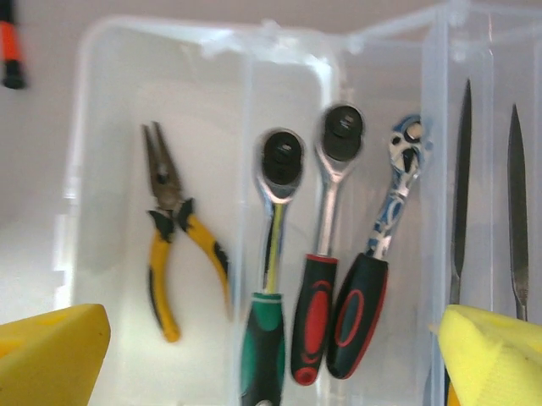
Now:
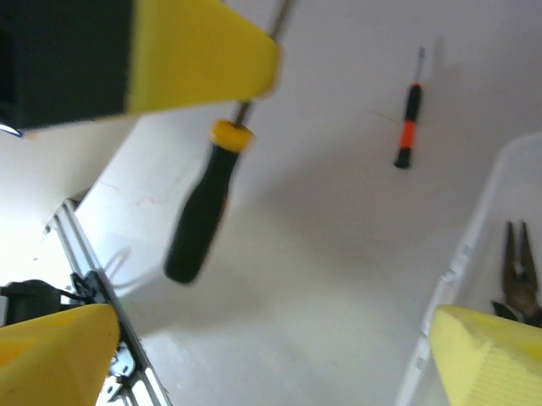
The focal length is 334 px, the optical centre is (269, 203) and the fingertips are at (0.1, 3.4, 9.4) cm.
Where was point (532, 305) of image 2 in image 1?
[177, 202]
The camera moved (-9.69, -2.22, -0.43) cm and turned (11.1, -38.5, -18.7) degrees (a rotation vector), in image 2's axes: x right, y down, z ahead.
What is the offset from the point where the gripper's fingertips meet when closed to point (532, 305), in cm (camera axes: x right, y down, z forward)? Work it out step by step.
In image 1: (177, 202)
Lens distortion: small
Without the rotation = (177, 202) rotated by (-11.1, 38.5, 18.7) degrees = (402, 278)
Shift in x = 402 - 532 = -130 px
Pixels from centre = 402 - 269 = 133 px
Depth = (focal length × move right - pixels from centre × move ahead) / shift = (334 × (-9.69) - 133 × (-0.43)) / (-130) = (-3236.46 - (-57.19)) / (-130) = -3179.27 / (-130) = 24.5 cm
Right of the camera ≈ 19.5 cm
Down from the camera ≈ 7.6 cm
Offset = (right, down, depth) - fingertips = (19.5, 7.6, 24.5) - (0.1, 3.4, 9.4) = (19.4, 4.2, 15.1) cm
Between the fingers? no
